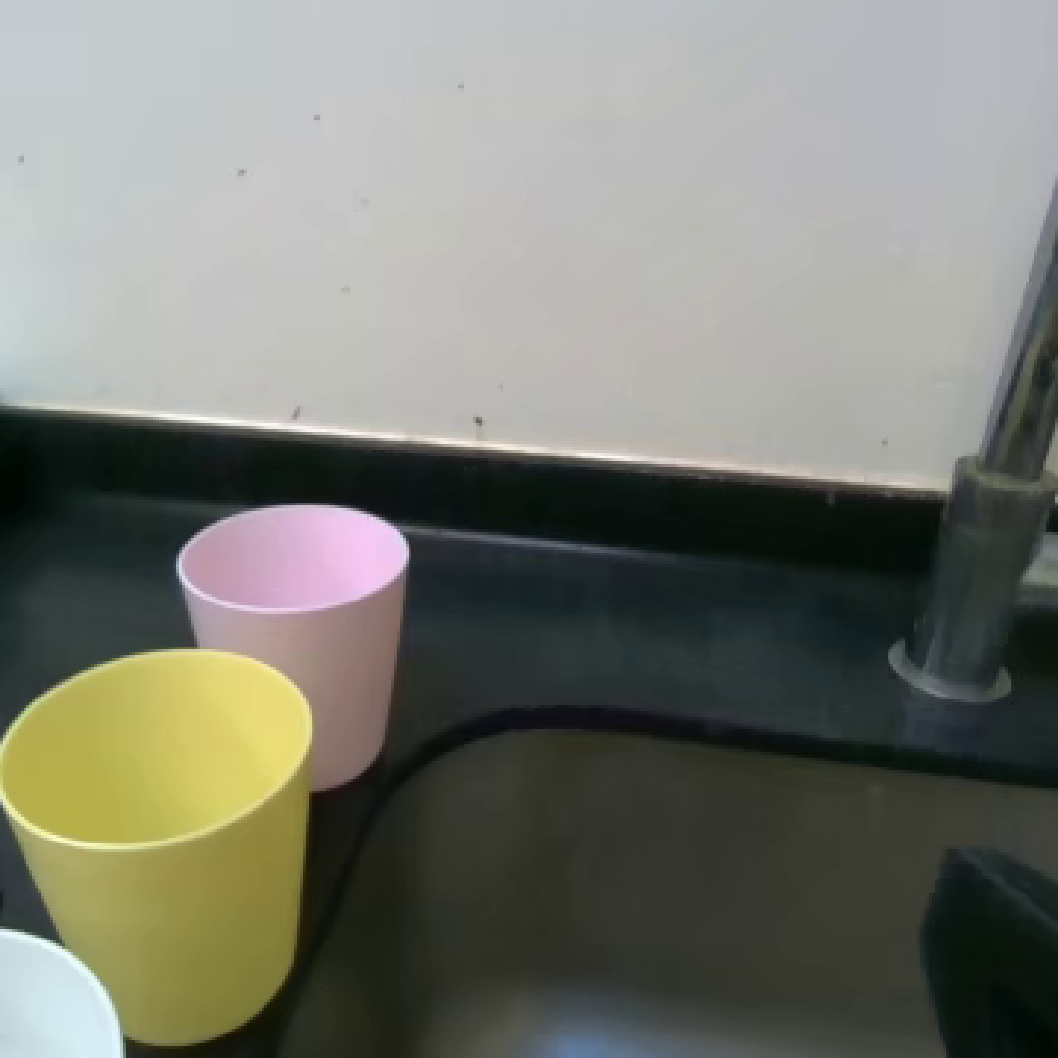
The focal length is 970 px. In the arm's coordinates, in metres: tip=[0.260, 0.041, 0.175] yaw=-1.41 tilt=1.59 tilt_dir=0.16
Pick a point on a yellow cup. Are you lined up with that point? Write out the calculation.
Yellow cup: pixel (154, 753)
Where the gripper would land if lowered straight down: below the image
Offset right in the image ≈ -0.093 m
Offset up in the image ≈ 0.143 m
Image right, in the arm's axes = (cos(yaw), sin(yaw)) = (cos(-1.41), sin(-1.41)) = (0.160, -0.987)
Image up, in the arm's axes = (-sin(yaw), cos(yaw)) = (0.987, 0.160)
Move = offset right * image right + offset up * image up = -0.093 * (0.160, -0.987) + 0.143 * (0.987, 0.160) = (0.126, 0.115) m
New position = tip + move = (0.260, 0.041) + (0.126, 0.115) = (0.386, 0.156) m
Distance to move = sqrt(0.126^2 + 0.115^2) = 0.171 m
Lined up (within 0.02 m)? 0.171 >= 0.02, so no
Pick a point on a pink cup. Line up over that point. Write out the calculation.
Pink cup: pixel (292, 571)
Where the gripper would land if lowered straight down: below the image
Offset right in the image ≈ -0.069 m
Offset up in the image ≈ 0.241 m
Image right, in the arm's axes = (cos(yaw), sin(yaw)) = (cos(-1.41), sin(-1.41)) = (0.160, -0.987)
Image up, in the arm's axes = (-sin(yaw), cos(yaw)) = (0.987, 0.160)
Move = offset right * image right + offset up * image up = -0.069 * (0.160, -0.987) + 0.241 * (0.987, 0.160) = (0.227, 0.107) m
New position = tip + move = (0.260, 0.041) + (0.227, 0.107) = (0.487, 0.148) m
Distance to move = sqrt(0.227^2 + 0.107^2) = 0.251 m
Lined up before the move (within 0.02 m)? 0.251 >= 0.02, so no
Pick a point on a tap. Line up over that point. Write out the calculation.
Tap: pixel (1009, 568)
Where the gripper would land if lowered straight down: below the image
Offset right in the image ≈ 0.212 m
Offset up in the image ≈ 0.263 m
Image right, in the arm's axes = (cos(yaw), sin(yaw)) = (cos(-1.41), sin(-1.41)) = (0.160, -0.987)
Image up, in the arm's axes = (-sin(yaw), cos(yaw)) = (0.987, 0.160)
Move = offset right * image right + offset up * image up = 0.212 * (0.160, -0.987) + 0.263 * (0.987, 0.160) = (0.294, -0.167) m
New position = tip + move = (0.260, 0.041) + (0.294, -0.167) = (0.554, -0.126) m
Distance to move = sqrt(0.294^2 + (-0.167)^2) = 0.338 m
Lined up before the move (within 0.02 m)? 0.338 >= 0.02, so no
